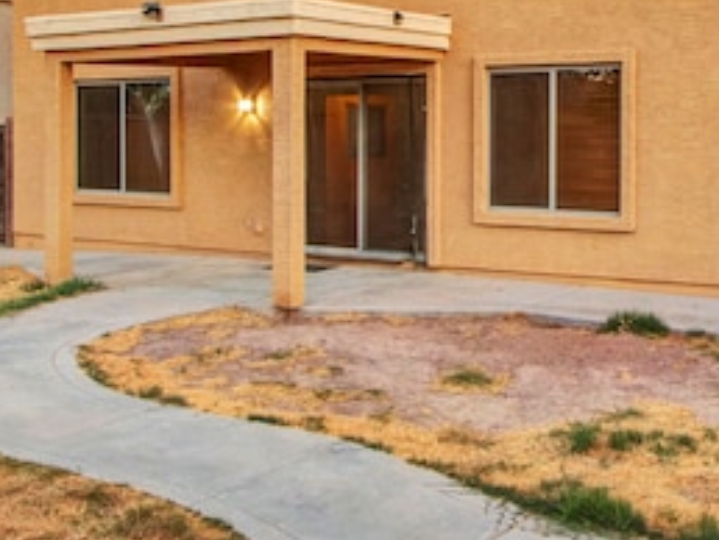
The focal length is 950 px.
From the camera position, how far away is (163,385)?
24.3 feet

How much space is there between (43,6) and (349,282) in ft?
24.3

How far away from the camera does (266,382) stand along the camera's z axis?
7.41 meters

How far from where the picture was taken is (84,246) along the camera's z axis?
51.1ft

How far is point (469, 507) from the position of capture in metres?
4.75

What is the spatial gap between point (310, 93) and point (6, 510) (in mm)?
8673

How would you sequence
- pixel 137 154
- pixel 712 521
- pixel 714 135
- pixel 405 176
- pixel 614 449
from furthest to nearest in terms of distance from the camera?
pixel 137 154 → pixel 405 176 → pixel 714 135 → pixel 614 449 → pixel 712 521

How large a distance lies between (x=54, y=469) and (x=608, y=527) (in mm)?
3018

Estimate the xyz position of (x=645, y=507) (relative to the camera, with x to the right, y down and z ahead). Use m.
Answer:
(1.37, 1.13, 4.57)

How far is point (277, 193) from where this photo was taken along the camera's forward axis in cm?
991

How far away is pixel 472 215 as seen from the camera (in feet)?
37.6

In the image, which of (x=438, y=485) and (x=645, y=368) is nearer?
(x=438, y=485)

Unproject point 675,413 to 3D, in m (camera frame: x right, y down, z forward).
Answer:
(2.05, 0.93, 6.10)

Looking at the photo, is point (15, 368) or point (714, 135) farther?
point (714, 135)

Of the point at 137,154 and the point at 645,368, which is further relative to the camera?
the point at 137,154

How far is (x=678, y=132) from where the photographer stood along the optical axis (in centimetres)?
977

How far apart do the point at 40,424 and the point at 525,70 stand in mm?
6622

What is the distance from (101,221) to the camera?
1532cm

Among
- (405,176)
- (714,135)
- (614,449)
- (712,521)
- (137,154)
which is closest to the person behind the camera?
(712,521)

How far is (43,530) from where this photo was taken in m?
4.83

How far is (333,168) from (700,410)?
7733 mm

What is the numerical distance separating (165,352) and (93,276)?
443cm

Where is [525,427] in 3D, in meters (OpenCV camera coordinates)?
(1.05, 0.96, 6.01)
